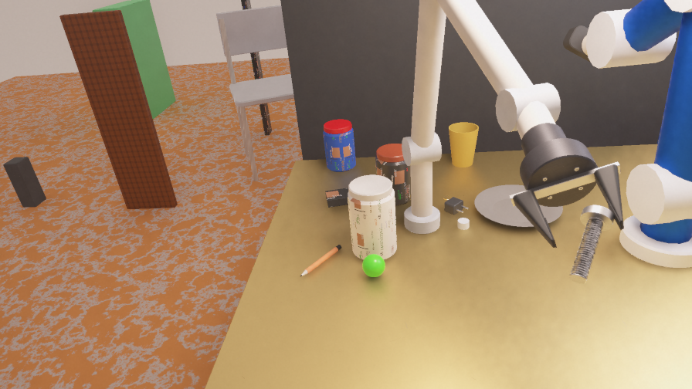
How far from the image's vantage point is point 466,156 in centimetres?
124.9

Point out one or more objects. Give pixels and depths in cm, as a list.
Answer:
- pen (321, 260): 94.5 cm
- jar (339, 145): 126.2 cm
- ball (373, 265): 87.4 cm

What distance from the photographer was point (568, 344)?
720 millimetres

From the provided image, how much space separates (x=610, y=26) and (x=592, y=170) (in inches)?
21.06

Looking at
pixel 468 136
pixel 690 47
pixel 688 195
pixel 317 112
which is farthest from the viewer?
pixel 317 112

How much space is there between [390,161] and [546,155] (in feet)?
1.814

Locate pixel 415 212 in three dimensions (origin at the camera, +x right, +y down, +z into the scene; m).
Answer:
(0.146, 0.038, 1.005)

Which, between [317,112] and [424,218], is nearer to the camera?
[424,218]

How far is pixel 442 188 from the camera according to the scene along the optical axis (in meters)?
1.177

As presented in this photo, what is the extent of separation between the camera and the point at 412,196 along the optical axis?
99.8 centimetres

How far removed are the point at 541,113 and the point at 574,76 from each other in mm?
898

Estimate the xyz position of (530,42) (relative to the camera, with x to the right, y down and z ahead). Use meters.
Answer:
(0.513, -0.423, 1.336)

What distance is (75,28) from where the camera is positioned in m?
2.077

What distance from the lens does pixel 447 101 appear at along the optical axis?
4.706 feet

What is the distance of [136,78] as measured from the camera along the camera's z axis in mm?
2164

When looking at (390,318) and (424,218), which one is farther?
(424,218)

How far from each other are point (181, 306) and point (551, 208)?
1.363 meters

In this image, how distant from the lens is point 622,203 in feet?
3.444
